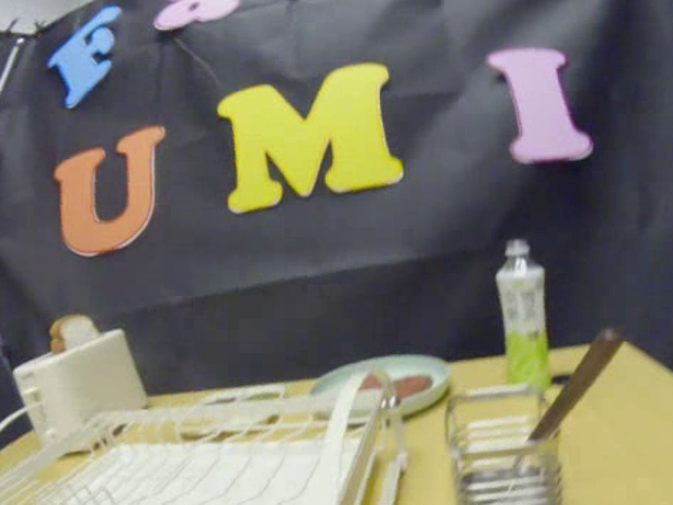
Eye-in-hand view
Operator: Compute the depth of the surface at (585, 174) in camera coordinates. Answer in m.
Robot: The depth is 0.761 m.
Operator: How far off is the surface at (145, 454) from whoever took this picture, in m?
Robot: 0.465 m, roughly.
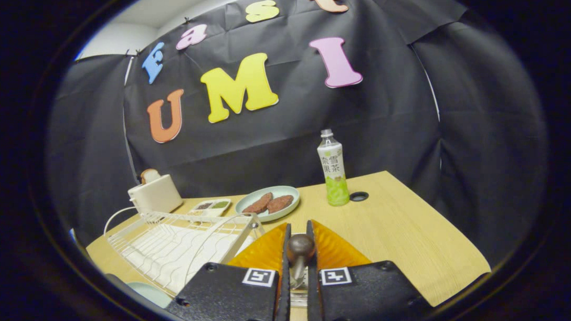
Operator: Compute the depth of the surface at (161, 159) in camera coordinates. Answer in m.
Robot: The depth is 0.779 m.
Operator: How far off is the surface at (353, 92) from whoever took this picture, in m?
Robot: 0.584 m, roughly.
